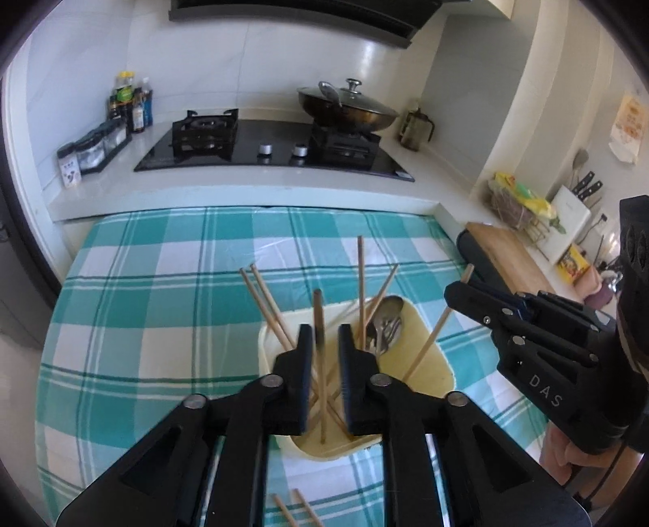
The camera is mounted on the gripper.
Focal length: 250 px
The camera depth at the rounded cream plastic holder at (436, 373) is 21.1 cm.
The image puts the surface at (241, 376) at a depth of 27.8 cm.
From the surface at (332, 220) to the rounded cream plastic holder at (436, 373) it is 38.8 cm.
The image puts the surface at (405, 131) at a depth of 92.3 cm.
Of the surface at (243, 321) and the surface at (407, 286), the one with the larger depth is the surface at (407, 286).
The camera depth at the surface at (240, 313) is 33.9 cm.
